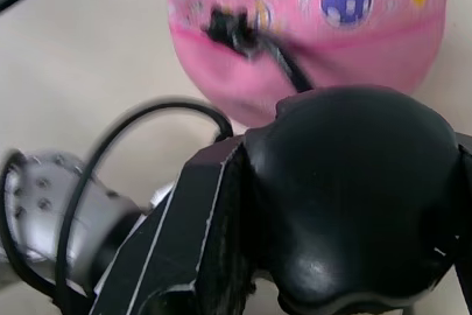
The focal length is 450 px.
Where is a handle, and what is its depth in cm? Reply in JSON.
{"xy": [350, 191], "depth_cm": 7.3}
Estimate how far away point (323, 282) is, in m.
0.068
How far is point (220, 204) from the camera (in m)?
0.070
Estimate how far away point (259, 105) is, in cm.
25.1
